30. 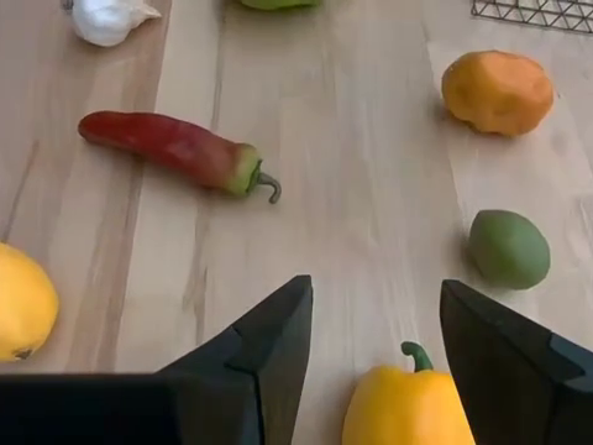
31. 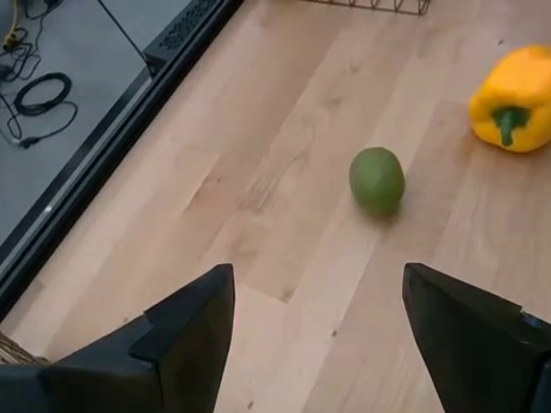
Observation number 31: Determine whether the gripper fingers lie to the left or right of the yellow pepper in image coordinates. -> left
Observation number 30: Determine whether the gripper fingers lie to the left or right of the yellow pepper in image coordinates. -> left
